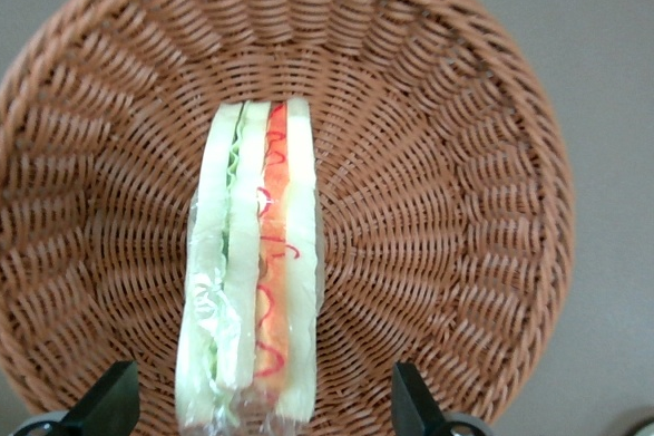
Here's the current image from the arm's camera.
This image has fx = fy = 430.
[request] quick one: does the basket @ [441, 181] move right or left to get to the sandwich @ [252, 292]?
[reply] left
[request] With the basket @ [441, 181] as the fixed target, is the sandwich @ [252, 292] moved down or up in the image?
[reply] up
[request] Will moving the gripper forward by 4 centimetres undershoot the basket @ [441, 181] at the fingertips? Yes or no?
[reply] yes
[request] Which way does the sandwich @ [252, 292] need to move relative to the camera to reach the basket @ [441, 181], farther or closer?
[reply] farther
